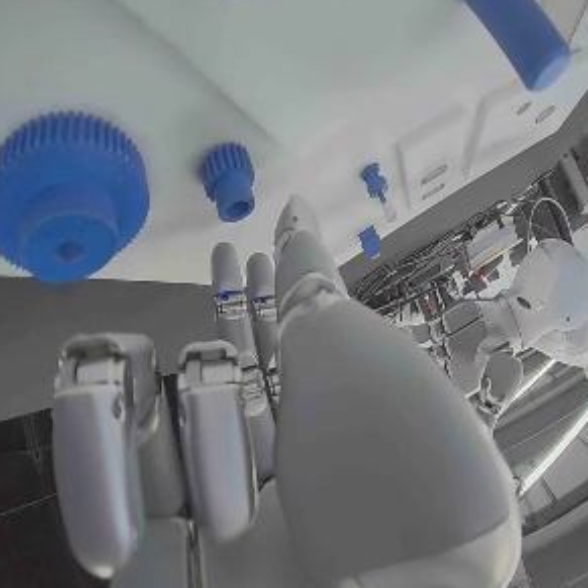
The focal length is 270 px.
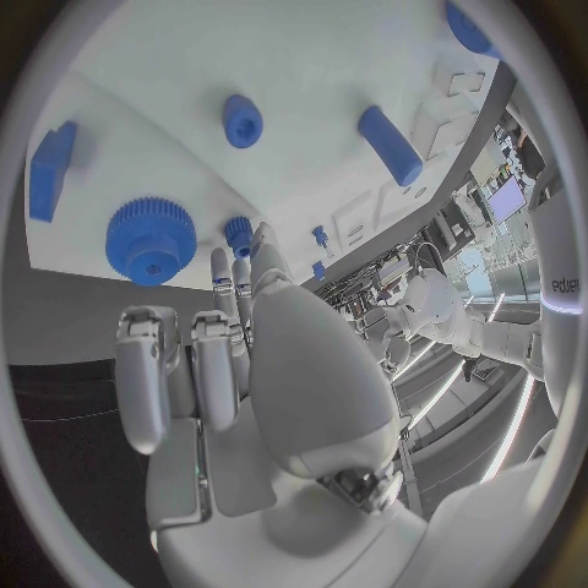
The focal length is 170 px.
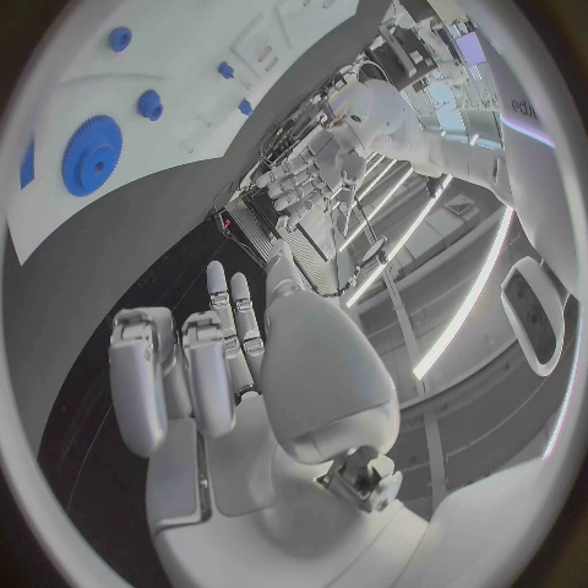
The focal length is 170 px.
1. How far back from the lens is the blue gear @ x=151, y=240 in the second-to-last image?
Approximately 72 mm
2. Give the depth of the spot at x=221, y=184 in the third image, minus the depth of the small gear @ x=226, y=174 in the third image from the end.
377 mm
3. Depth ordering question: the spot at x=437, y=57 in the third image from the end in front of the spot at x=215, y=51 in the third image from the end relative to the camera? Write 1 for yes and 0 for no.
0
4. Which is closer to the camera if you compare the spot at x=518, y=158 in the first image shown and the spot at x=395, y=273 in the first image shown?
The spot at x=518, y=158 in the first image shown
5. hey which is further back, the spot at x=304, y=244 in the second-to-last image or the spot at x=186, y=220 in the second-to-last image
The spot at x=304, y=244 in the second-to-last image
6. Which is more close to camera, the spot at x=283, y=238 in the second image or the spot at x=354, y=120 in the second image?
The spot at x=354, y=120 in the second image
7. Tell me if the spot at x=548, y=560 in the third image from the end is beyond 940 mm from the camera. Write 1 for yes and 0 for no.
1
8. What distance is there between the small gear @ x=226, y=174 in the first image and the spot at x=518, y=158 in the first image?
Approximately 382 mm
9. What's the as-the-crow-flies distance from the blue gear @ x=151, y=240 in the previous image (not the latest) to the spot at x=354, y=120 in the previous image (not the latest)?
Approximately 125 mm
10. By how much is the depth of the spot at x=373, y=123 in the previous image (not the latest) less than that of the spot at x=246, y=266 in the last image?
1047 mm
